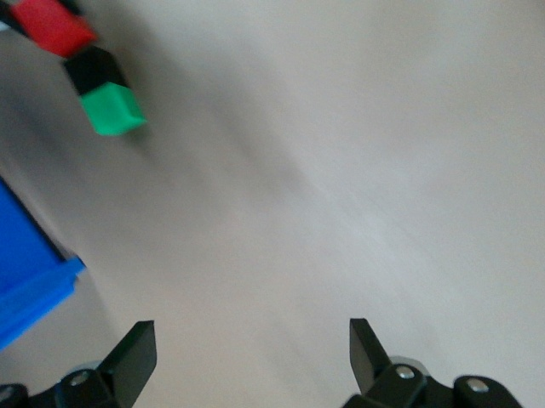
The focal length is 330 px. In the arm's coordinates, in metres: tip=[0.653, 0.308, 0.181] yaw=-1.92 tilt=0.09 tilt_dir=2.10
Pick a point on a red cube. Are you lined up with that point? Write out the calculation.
Red cube: at (60, 31)
Where the gripper would land: (272, 230)
Gap right in the image ≈ -0.160 m
Gap up in the image ≈ 0.178 m
Image right, in the arm's axes = (cos(yaw), sin(yaw)) = (cos(-1.92), sin(-1.92)) = (-0.342, -0.940)
Image up, in the arm's axes = (-sin(yaw), cos(yaw)) = (0.940, -0.342)
Move = gap right * image right + gap up * image up = -0.160 * (-0.342, -0.940) + 0.178 * (0.940, -0.342) = (0.222, 0.090) m
New position = tip + move = (0.653, 0.308) + (0.222, 0.090) = (0.875, 0.398) m
Distance to move = sqrt(0.222^2 + 0.090^2) = 0.240 m
Lined up (within 0.02 m)? 0.240 >= 0.02, so no
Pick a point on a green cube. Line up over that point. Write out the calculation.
Green cube: at (111, 105)
Where the gripper would land: (272, 230)
Gap right in the image ≈ -0.131 m
Gap up in the image ≈ 0.123 m
Image right, in the arm's axes = (cos(yaw), sin(yaw)) = (cos(-1.92), sin(-1.92)) = (-0.342, -0.940)
Image up, in the arm's axes = (-sin(yaw), cos(yaw)) = (0.940, -0.342)
Move = gap right * image right + gap up * image up = -0.131 * (-0.342, -0.940) + 0.123 * (0.940, -0.342) = (0.160, 0.081) m
New position = tip + move = (0.653, 0.308) + (0.160, 0.081) = (0.813, 0.389) m
Distance to move = sqrt(0.160^2 + 0.081^2) = 0.179 m
Lined up before moving (within 0.02 m)? 0.179 >= 0.02, so no
